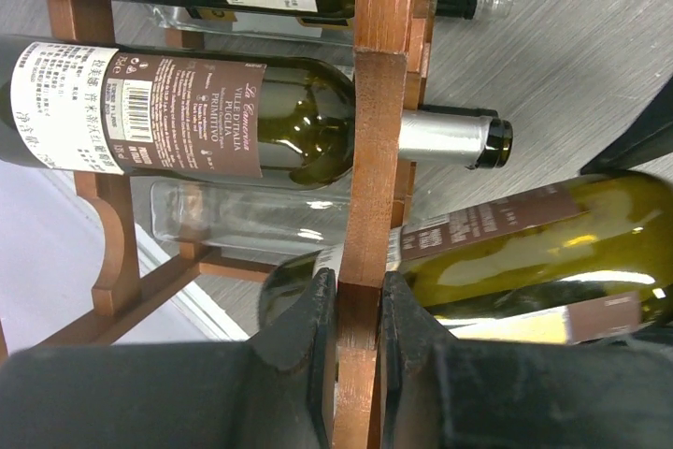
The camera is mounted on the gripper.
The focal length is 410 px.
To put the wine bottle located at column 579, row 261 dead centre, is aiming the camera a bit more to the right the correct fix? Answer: yes
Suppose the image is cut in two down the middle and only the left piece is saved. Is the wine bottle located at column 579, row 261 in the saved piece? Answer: no
